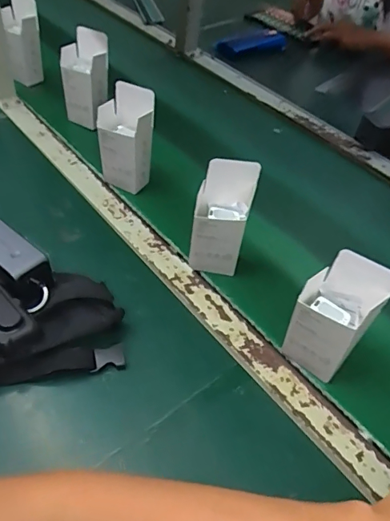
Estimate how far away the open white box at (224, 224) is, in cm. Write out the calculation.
Opposite edges: (234, 160), (206, 271)
Physical size: about 14.6 cm
Size in the image = sqrt((234 - 206)^2 + (271 - 160)^2) = 114 px
Focal length: about 460 px
Depth = focal length * physical size / size in the image = 460 * 14.6 / 114 = 58.9 cm
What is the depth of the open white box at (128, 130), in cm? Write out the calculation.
Opposite edges: (128, 82), (120, 189)
Physical size: about 16.2 cm
Size in the image = sqrt((128 - 120)^2 + (189 - 82)^2) = 107 px
Depth = focal length * physical size / size in the image = 460 * 16.2 / 107 = 69.6 cm
